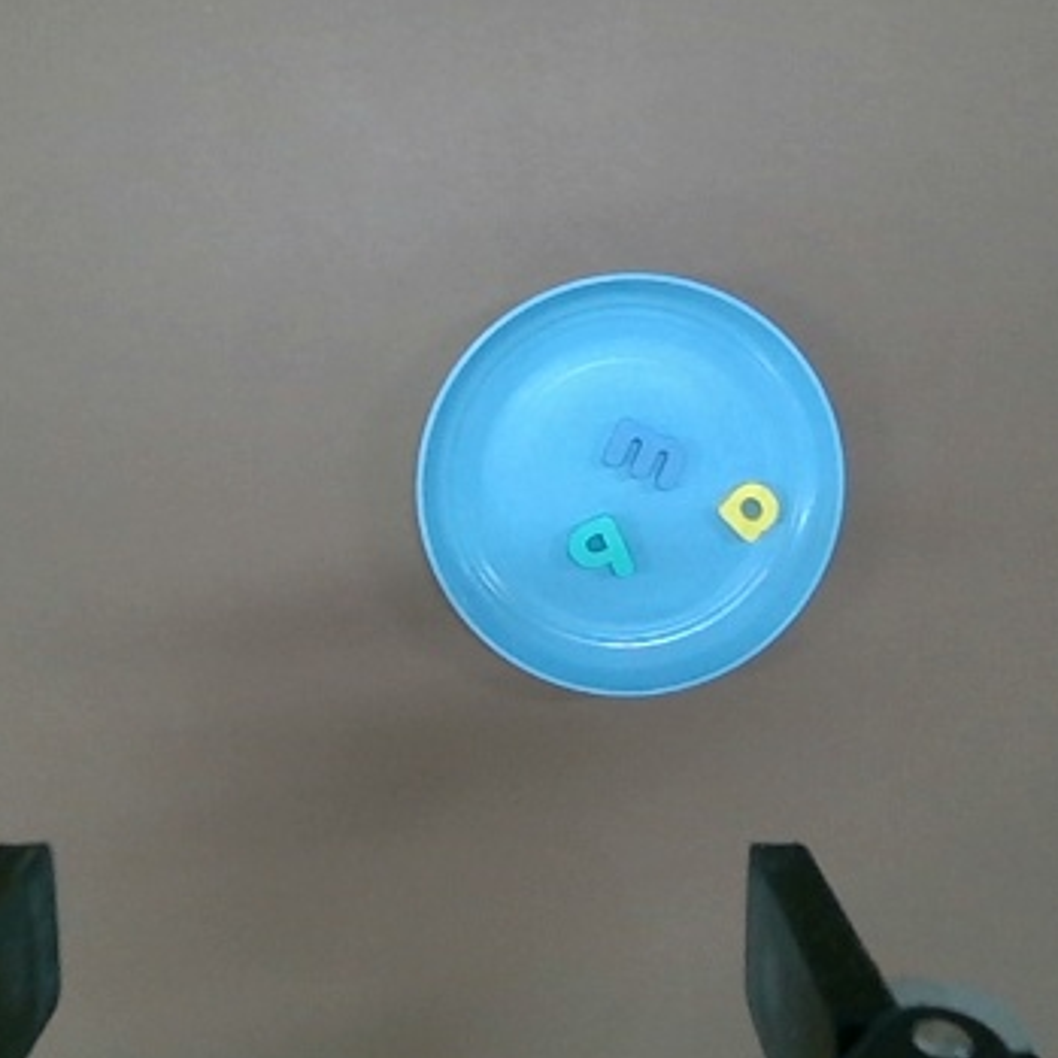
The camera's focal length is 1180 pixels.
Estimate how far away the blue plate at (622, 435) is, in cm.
54.1
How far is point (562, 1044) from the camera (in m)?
0.591
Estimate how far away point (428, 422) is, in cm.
53.2
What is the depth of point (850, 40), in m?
0.547
